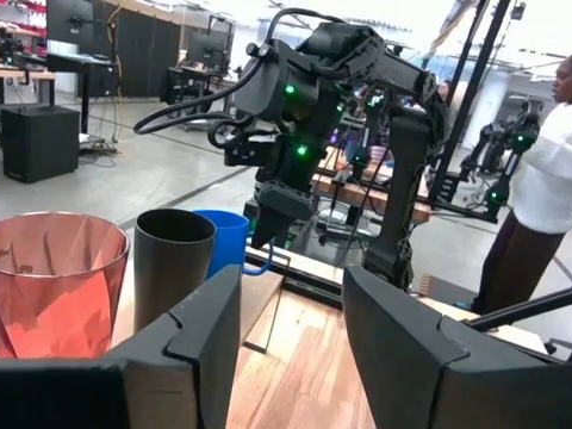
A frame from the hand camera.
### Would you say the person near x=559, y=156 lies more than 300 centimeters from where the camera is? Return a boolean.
False

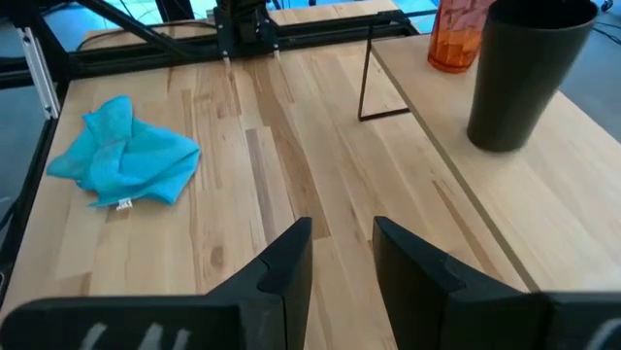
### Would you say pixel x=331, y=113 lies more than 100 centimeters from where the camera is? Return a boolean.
False

